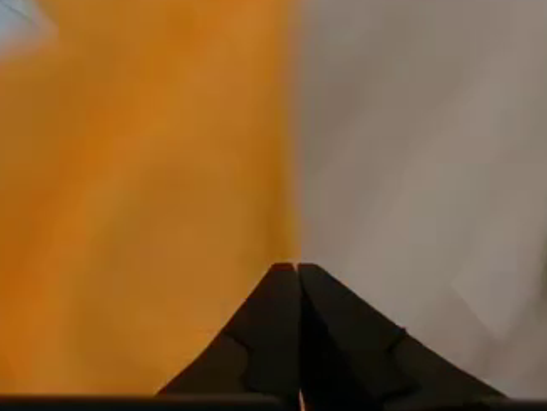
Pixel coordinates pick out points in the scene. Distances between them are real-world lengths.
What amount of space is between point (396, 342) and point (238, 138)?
0.308 ft

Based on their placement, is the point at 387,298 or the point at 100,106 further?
the point at 387,298

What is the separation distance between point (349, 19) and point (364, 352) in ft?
0.415

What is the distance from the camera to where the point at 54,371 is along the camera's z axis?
143 mm

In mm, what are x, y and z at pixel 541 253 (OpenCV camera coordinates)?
(110, 20, 228)

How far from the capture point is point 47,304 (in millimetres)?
140

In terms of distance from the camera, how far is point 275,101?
16.0 centimetres

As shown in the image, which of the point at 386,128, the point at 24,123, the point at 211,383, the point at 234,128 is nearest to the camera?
the point at 211,383

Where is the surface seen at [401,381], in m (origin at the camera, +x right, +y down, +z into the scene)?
(0.015, 0.020, 0.063)

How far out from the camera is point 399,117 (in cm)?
18.5

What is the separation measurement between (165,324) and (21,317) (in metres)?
0.039

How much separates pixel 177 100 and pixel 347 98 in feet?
0.189

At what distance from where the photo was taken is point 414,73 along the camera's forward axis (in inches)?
7.28

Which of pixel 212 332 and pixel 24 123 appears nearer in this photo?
pixel 24 123

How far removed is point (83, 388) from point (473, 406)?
131 mm

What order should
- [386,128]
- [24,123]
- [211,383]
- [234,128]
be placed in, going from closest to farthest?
[211,383]
[24,123]
[234,128]
[386,128]

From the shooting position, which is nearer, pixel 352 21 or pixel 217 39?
pixel 217 39

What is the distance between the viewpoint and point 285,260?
0.171 m

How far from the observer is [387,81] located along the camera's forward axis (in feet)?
0.593

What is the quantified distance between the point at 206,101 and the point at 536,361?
18.6 cm

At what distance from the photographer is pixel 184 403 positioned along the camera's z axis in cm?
3.5

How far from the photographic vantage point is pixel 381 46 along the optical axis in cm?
17.7

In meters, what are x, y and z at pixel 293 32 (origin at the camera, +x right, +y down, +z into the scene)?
(0.006, -0.052, 0.163)
